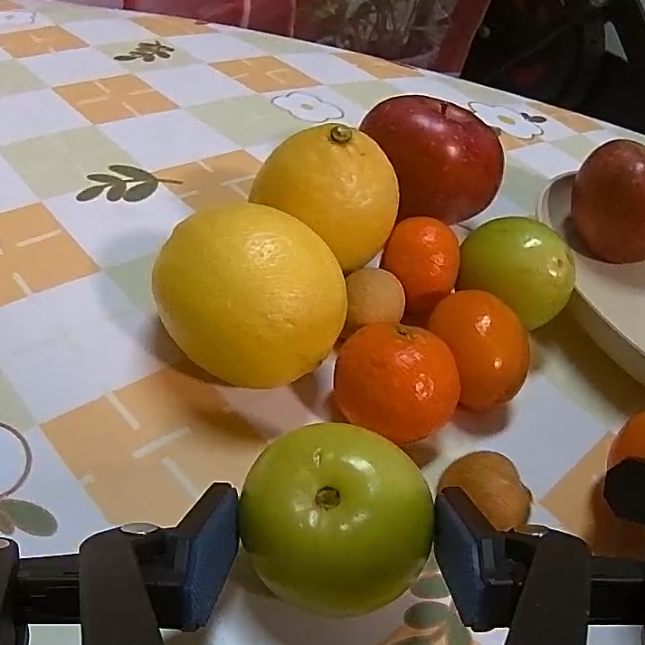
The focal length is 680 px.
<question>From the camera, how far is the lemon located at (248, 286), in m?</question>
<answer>I'd estimate 0.187 meters.</answer>
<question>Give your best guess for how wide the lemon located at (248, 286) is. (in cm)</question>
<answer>Roughly 5.8 centimeters.</answer>
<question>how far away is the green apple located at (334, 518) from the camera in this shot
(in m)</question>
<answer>The green apple located at (334, 518) sits about 0.137 meters away.</answer>
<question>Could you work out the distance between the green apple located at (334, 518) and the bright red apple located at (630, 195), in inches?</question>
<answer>Roughly 9.4 inches in a straight line.</answer>
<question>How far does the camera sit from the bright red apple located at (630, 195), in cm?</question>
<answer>It's about 29.8 centimeters away.</answer>
